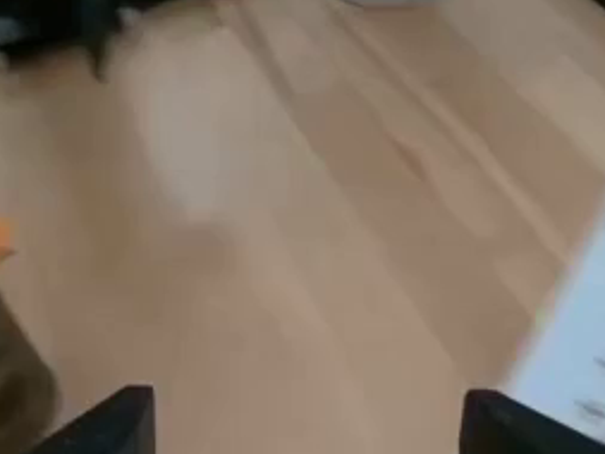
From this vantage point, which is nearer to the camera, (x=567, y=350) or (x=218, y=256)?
(x=567, y=350)

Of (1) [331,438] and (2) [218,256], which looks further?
(2) [218,256]

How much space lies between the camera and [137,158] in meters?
0.51

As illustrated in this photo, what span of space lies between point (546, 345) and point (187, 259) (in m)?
0.26

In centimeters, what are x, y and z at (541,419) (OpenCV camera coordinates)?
(2.9, 2.3, 9.4)

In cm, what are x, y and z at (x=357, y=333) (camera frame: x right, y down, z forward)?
(2.8, 5.6, 40.5)

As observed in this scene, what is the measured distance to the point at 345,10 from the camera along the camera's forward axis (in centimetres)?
60.2

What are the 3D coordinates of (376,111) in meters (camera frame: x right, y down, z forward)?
(0.047, -0.075, 0.523)

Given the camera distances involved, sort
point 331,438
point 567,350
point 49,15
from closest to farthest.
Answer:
1. point 567,350
2. point 331,438
3. point 49,15

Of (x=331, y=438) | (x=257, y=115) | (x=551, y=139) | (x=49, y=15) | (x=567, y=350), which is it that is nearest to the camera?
(x=567, y=350)

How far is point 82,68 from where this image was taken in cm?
58.7

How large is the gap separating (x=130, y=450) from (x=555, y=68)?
505mm

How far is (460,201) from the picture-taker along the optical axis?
0.46 m

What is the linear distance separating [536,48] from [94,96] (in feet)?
1.02

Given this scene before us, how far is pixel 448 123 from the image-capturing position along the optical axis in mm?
509

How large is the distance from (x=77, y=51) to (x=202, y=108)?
0.13m

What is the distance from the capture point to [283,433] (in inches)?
14.54

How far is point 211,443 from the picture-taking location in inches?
14.52

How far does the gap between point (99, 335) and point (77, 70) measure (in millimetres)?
251

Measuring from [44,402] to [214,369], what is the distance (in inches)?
3.42

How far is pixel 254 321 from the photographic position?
416 mm

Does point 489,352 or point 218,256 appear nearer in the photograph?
point 489,352

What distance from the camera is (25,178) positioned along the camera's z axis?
509 millimetres
